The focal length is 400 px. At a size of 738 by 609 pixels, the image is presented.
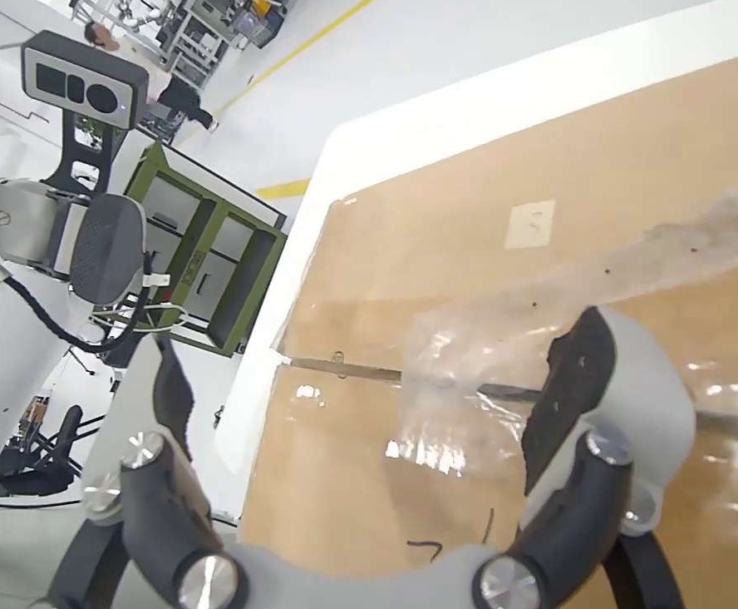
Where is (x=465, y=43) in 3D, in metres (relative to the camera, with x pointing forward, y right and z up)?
(1.638, 0.395, 1.081)

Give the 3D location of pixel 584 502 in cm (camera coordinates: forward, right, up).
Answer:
(6.4, 3.6, -3.4)

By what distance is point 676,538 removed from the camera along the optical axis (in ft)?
0.33

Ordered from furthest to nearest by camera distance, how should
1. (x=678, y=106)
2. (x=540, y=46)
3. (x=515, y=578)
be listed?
(x=540, y=46), (x=678, y=106), (x=515, y=578)

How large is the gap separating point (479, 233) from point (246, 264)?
6.213 feet

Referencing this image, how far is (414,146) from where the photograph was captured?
51.4cm

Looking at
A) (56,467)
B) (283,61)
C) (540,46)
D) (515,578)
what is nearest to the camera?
(515,578)

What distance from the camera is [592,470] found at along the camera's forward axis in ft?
0.22

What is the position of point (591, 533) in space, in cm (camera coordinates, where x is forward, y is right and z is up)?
(6.1, 3.6, -3.7)

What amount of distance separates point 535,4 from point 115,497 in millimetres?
1876

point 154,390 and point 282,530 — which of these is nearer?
point 154,390

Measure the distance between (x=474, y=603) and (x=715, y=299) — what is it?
116 millimetres

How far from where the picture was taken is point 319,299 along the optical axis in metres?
0.25

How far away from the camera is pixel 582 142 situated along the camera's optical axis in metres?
0.16

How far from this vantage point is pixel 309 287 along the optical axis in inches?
10.22

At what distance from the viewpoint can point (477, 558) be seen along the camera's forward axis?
59 millimetres

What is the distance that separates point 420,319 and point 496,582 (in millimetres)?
135

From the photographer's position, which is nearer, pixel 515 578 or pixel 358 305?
pixel 515 578

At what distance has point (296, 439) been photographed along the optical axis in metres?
0.22

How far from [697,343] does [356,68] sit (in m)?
2.55

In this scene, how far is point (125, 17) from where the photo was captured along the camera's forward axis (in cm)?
440.0

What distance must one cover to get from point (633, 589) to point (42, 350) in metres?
0.44

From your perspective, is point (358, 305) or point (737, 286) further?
point (358, 305)
